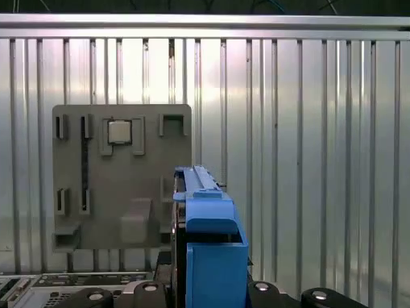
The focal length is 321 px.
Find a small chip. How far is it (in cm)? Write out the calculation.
Location: (118, 131)
Edges: (119, 119), (119, 143)
Span in the image = 143 - 119 = 24 px
Physical span ~ 3.6 cm
Distance = focal length * physical span / span in the image = 321 * 3.6 / 24 = 48.2 cm
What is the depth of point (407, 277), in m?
0.517
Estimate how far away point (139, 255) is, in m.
0.494
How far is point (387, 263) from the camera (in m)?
0.515
